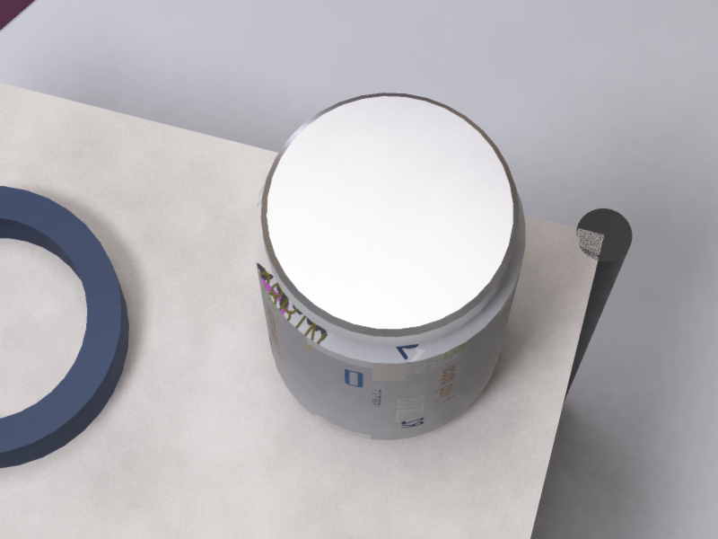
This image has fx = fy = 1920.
Tell me how far into the scene pixel (492, 130) sits, measured from the camera. In m, please. Round it.
around 1.03 metres
What depth does the camera see the jar near (388, 263) at (m)? Round it.
around 0.58 metres
Which is the more faraway one, pixel (410, 444) or pixel (426, 288)?
pixel (410, 444)
How much more distant than pixel (338, 253) is pixel (594, 354) (m)? Round it.
around 0.41 metres
Of pixel (578, 360) and pixel (262, 247), which is a longer way from the camera?
pixel (578, 360)
Based on this photo, what's the distance between the jar near (388, 263) and pixel (410, 444) (m)? Round it.
around 0.14 metres
